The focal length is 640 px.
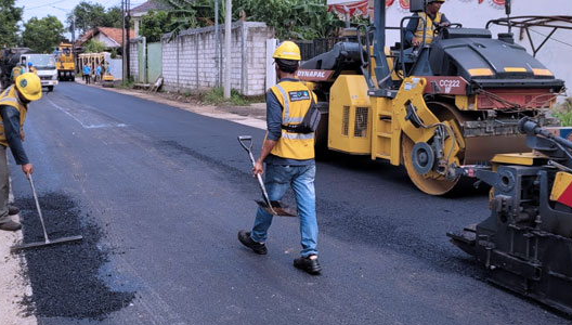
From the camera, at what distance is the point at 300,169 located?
16.6 ft

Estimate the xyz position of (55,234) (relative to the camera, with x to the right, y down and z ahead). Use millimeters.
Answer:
(-2121, 664, 5818)

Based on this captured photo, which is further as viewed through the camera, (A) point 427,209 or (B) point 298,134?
(A) point 427,209

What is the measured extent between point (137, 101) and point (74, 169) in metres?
15.7

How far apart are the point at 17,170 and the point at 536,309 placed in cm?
733

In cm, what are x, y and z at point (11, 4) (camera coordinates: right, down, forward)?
(-2781, -1599, 6392)

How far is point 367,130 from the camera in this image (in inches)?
354

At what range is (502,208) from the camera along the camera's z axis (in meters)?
4.59

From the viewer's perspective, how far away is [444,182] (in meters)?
7.63

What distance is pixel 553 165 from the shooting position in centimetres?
458

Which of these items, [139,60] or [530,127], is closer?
[530,127]

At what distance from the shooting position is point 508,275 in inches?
183

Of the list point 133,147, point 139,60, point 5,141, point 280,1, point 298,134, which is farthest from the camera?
point 139,60

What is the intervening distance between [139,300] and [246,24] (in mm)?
18848

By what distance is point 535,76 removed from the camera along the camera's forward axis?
7.47 m

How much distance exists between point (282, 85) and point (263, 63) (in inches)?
710

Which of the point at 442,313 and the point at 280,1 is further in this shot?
the point at 280,1

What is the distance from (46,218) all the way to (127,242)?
126 centimetres

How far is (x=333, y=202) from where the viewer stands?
746 centimetres

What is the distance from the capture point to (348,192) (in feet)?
26.3

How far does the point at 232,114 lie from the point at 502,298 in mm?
15298

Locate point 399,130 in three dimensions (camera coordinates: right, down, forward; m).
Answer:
(1.41, -0.40, 8.17)

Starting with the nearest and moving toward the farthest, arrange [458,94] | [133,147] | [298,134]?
1. [298,134]
2. [458,94]
3. [133,147]
